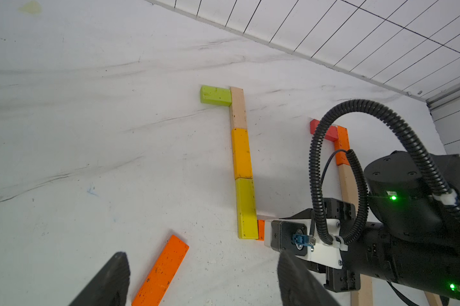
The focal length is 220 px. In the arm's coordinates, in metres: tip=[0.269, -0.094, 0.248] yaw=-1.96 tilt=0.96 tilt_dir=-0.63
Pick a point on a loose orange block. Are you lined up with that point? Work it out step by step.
Loose orange block: at (161, 275)
Spot straight below the gripper: (143, 254)
Error right in the picture ≈ 0.023 m
Error up in the picture ≈ -0.022 m
Picture right, in the arm's axes = (cos(yaw), sin(yaw)) = (cos(-1.96), sin(-1.96)) = (-0.379, -0.925)
Picture up, in the arm's axes = (-sin(yaw), cos(yaw)) = (0.925, -0.379)
Move = error right × picture right + error up × picture up = 0.023 × (-0.379, -0.925) + (-0.022) × (0.925, -0.379) = (-0.029, -0.013) m
Goal = tip + move = (0.269, -0.094) + (-0.029, -0.013) = (0.240, -0.107) m
Length of the move = √((-0.029)² + (-0.013)²) = 0.032 m
Lined up (within 0.02 m)? 0.032 ≥ 0.02, so no
